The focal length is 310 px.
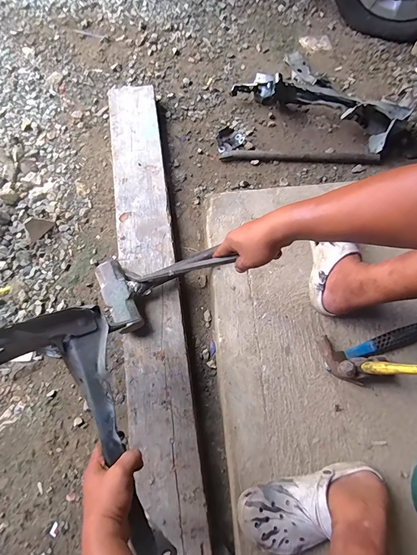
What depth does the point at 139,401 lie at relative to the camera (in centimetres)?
73.5

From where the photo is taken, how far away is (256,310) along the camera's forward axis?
760 mm

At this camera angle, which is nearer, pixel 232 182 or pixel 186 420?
pixel 186 420

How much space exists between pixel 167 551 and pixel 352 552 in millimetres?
279

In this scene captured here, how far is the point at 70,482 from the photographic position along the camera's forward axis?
72.4cm

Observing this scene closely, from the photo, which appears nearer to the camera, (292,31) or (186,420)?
(186,420)

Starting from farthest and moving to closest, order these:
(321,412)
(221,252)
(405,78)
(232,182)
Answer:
(405,78), (232,182), (321,412), (221,252)

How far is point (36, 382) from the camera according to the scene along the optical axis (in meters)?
0.793

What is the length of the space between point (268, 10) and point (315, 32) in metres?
0.212

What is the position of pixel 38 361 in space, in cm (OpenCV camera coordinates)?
(-43.3, 21.3, 80.0)

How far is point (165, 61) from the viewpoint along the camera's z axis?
1132 mm

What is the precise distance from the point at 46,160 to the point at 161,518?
3.439ft

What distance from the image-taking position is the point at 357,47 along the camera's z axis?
3.833 feet

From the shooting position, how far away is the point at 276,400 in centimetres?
70.9

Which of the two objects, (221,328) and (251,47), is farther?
(251,47)

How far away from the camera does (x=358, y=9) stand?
112.2 cm

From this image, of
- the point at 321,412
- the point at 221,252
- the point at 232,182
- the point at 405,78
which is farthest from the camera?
the point at 405,78

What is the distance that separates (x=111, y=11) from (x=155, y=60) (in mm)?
324

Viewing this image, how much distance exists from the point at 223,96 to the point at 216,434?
105.6cm

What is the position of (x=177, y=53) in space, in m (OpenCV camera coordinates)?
(-0.117, -0.849, 1.145)

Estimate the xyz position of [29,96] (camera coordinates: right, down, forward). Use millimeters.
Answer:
(-647, -656, 1092)

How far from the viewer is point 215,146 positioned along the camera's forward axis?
0.997 metres

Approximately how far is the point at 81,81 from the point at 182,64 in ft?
1.232
